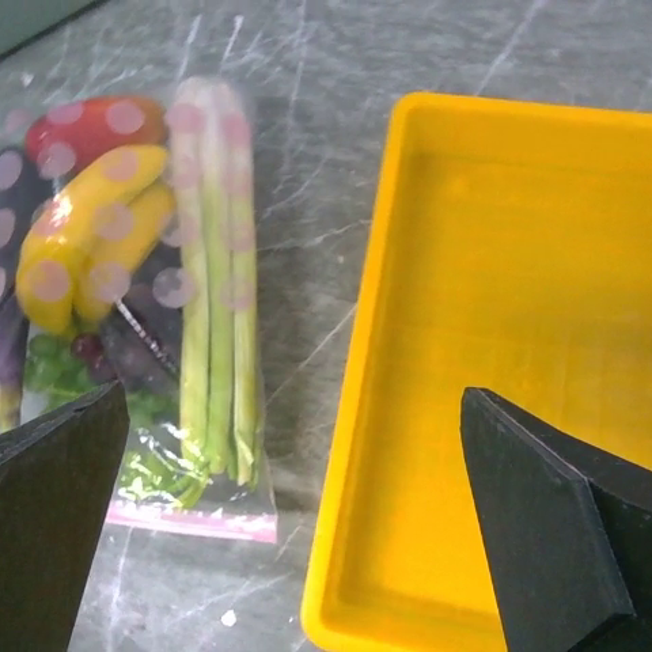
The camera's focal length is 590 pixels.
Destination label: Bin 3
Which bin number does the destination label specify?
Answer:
Bin 3
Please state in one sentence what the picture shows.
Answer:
The picture shows a clear bag with a produce design and a yellow tray on a scratched grey surface, with dark gripper fingers in the foreground.
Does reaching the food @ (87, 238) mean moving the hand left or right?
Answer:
left
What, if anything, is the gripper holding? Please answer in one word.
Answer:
Nothing
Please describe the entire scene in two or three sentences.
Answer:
A transparent bag with pink dots and images of fruit and vegetables lies on a scuffed grey surface. To its right is an empty yellow tray with raised edges. Two dark gripper fingers extend into the view from the lower left and lower right.
